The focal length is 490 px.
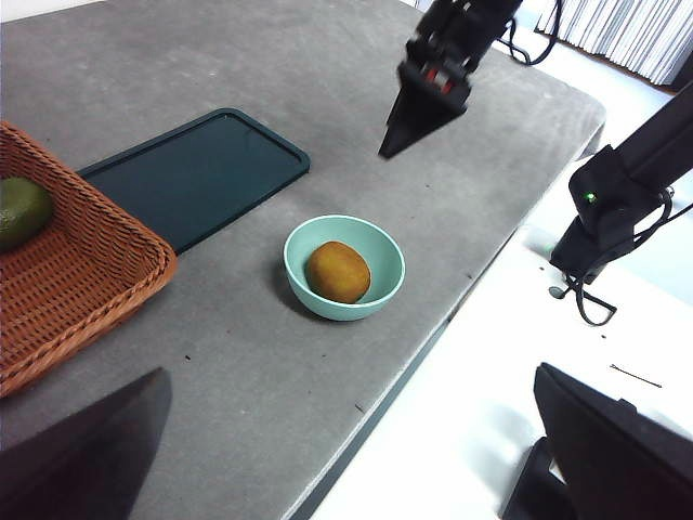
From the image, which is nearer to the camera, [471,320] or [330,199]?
[471,320]

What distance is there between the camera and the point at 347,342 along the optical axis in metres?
0.480

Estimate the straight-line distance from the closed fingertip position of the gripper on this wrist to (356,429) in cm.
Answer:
32.2

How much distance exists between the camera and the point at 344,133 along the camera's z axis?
716 millimetres

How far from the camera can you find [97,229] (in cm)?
45.8

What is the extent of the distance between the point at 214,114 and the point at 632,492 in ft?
2.230

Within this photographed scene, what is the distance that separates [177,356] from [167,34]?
0.604 metres

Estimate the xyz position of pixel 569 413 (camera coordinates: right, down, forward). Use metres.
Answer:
(0.045, 0.032, 0.104)

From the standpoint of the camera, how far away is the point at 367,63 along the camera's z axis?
874mm

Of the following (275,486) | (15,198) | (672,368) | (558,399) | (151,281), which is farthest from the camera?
(672,368)

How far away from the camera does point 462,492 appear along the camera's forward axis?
1.314 ft

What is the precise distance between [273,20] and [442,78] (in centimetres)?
61.6

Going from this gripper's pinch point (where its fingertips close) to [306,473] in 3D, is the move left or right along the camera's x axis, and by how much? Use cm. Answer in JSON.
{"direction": "left", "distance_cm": 3.9}

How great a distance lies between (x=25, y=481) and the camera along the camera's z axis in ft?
0.250

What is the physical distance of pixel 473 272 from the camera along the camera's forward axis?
1.896ft

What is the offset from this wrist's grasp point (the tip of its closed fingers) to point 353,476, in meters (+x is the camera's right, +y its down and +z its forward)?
(-0.002, 0.144, 0.274)

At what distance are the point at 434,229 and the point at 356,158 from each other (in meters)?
0.156

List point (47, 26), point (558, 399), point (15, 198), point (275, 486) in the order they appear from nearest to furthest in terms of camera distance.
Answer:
1. point (558, 399)
2. point (275, 486)
3. point (15, 198)
4. point (47, 26)

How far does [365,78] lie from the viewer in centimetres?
83.7

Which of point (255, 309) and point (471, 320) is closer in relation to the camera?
point (255, 309)

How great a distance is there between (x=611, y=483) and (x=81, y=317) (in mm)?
444

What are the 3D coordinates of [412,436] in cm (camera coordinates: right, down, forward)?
(5.0, 15.2, 42.8)

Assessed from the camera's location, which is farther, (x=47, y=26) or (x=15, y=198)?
(x=47, y=26)

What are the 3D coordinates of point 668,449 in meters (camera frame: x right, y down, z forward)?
(0.052, 0.031, 0.081)

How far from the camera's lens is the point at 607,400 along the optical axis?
0.328 feet

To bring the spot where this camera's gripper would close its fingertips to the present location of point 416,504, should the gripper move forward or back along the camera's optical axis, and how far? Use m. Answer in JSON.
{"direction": "forward", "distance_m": 0.266}

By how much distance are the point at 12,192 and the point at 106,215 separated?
0.281 feet
